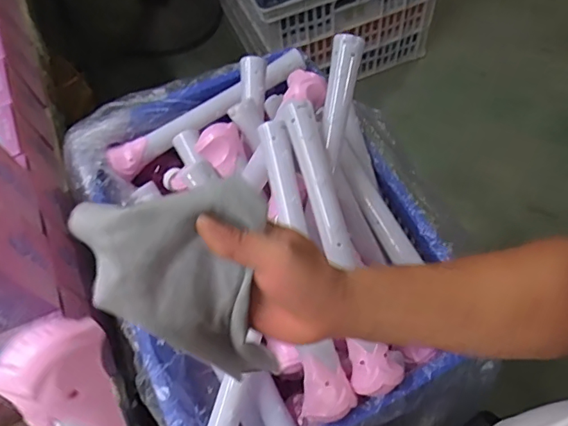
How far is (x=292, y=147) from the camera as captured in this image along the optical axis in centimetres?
53.5

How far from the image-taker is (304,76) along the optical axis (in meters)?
0.586

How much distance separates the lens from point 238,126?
588mm

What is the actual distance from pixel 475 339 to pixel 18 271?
16.56 inches

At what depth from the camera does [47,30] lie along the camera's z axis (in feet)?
5.384

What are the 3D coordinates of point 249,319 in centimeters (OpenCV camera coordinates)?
(-2.3, 7.1, 33.1)

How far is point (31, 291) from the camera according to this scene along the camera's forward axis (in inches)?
19.90

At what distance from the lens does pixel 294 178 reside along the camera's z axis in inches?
21.19

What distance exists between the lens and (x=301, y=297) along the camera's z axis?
0.303 m

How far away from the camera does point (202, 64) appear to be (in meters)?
2.007

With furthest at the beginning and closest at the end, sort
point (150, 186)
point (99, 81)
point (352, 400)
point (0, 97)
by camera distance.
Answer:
1. point (99, 81)
2. point (0, 97)
3. point (150, 186)
4. point (352, 400)

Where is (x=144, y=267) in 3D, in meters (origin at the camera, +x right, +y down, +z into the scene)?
(-0.086, 0.034, 0.309)

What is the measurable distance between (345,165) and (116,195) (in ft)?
0.974

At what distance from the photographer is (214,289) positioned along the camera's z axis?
0.328 m

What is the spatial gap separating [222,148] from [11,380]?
376mm

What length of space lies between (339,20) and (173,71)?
0.768 metres

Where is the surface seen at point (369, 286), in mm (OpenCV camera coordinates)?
(56, 48, 318)

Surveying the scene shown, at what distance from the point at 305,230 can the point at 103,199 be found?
0.276 metres

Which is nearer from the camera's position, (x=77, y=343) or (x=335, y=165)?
(x=77, y=343)

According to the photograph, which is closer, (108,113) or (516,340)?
(516,340)

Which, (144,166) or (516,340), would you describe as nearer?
(516,340)

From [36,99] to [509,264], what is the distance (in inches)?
30.36

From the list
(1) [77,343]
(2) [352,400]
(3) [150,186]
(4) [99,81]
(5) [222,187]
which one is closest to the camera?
(1) [77,343]
